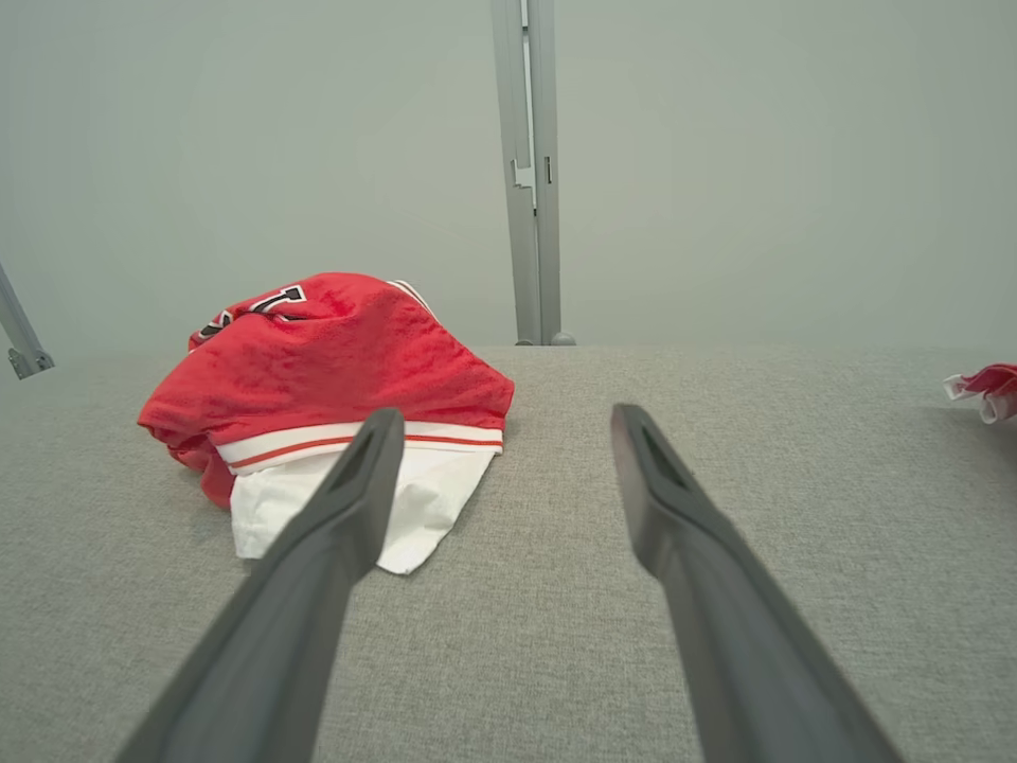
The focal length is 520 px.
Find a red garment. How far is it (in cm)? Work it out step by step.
Location: (325, 351)
Edge pixels: (139, 418), (469, 351)
Apparent span = sqrt((469 - 139)^2 + (418 - 351)^2) = 337 px
Physical span ≈ 18.2 cm
Distance = focal length * physical span / apparent span = 520 * 18.2 / 337 = 28.1 cm
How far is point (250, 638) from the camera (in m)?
0.06
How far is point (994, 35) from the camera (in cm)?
54.8
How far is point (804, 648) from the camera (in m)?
0.06
